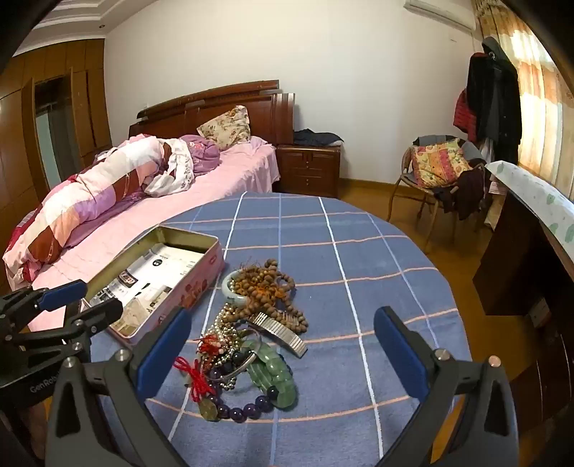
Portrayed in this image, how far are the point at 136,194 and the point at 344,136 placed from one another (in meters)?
1.794

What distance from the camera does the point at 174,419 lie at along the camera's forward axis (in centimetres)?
14.2

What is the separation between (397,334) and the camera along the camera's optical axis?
7.7 cm

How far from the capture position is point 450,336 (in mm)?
186

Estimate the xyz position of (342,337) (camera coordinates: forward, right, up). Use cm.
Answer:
(22.3, 6.9, -10.2)

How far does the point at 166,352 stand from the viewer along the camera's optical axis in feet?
0.246

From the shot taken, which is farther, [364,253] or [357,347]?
[364,253]

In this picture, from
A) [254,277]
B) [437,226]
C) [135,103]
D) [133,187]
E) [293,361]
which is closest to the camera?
[293,361]

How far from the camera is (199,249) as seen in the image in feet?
1.135

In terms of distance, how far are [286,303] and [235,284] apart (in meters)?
0.073

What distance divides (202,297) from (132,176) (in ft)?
3.093

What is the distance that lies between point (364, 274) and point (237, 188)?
37.68 inches

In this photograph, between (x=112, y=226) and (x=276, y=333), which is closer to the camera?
(x=276, y=333)

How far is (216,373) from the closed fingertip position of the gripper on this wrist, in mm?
118

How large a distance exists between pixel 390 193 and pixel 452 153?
3.148 feet

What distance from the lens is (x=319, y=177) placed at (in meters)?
1.738

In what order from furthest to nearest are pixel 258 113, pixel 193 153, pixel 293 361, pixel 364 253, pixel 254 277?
pixel 258 113 → pixel 193 153 → pixel 364 253 → pixel 254 277 → pixel 293 361

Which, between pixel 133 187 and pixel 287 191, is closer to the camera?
pixel 133 187

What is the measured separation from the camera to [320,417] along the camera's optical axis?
149 mm

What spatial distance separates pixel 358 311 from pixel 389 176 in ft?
6.963

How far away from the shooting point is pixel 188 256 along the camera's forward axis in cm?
34.5

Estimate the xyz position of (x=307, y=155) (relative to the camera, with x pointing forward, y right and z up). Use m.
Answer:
(1.657, 0.221, 0.720)

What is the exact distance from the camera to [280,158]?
67.65 inches

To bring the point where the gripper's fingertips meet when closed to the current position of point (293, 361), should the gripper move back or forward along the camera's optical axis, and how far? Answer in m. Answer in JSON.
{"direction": "forward", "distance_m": 0.075}

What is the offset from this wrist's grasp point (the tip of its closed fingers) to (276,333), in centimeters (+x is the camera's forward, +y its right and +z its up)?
(8.3, -0.4, -5.3)

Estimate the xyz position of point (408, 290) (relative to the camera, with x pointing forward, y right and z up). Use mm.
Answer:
(259, 175, -62)

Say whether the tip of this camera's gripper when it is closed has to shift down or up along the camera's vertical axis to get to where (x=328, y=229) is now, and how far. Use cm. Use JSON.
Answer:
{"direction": "up", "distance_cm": 6.6}
